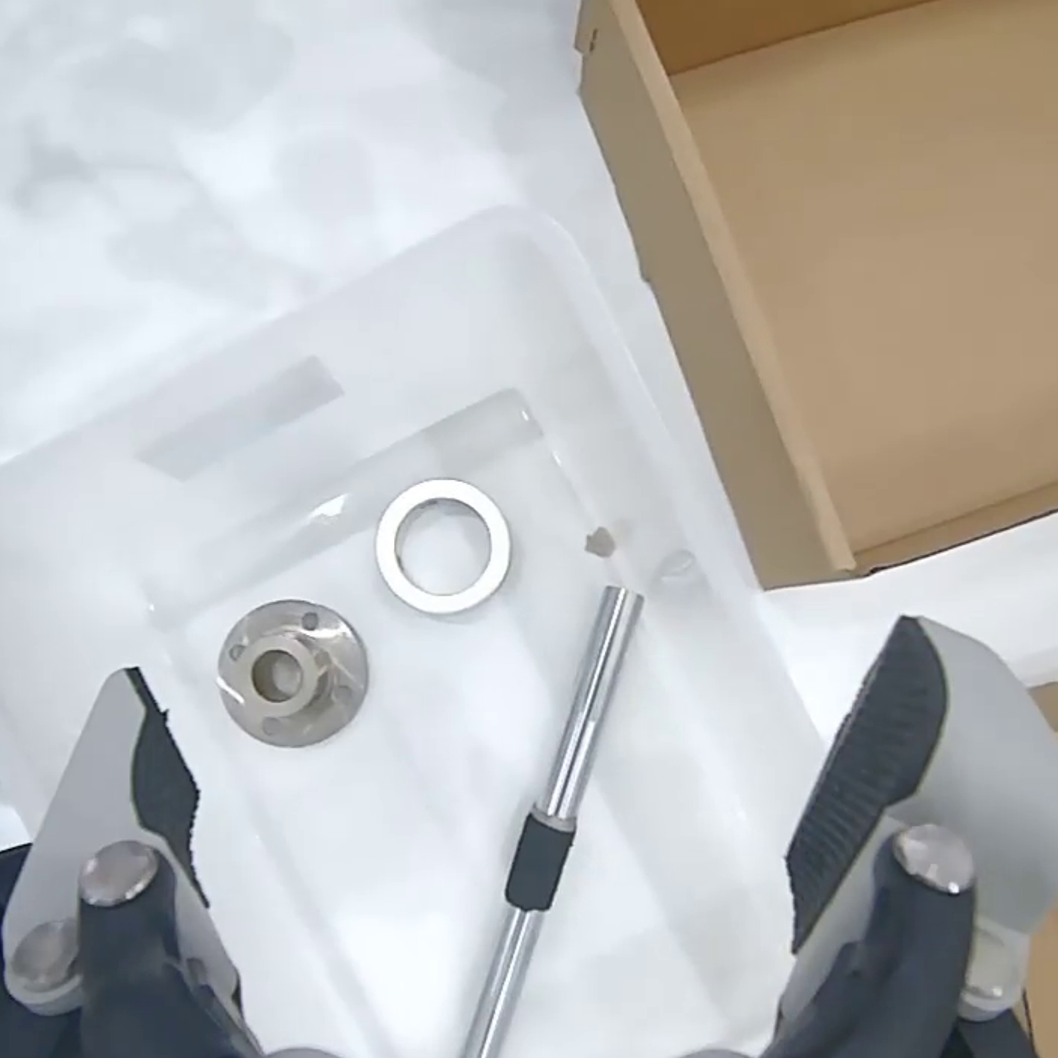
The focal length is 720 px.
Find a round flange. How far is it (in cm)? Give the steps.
Location: (336, 667)
Endpoints: (217, 674), (367, 674)
Apparent size = 367 - 217 = 150 px
Physical size ≈ 5.4 cm
Distance from the camera = focal length × physical size / apparent size = 720 × 5.4 / 150 = 25.9 cm
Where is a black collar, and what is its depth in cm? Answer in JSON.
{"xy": [539, 863], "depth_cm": 26.4}
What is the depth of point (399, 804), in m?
0.278
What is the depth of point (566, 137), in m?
0.279
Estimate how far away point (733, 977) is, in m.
0.276
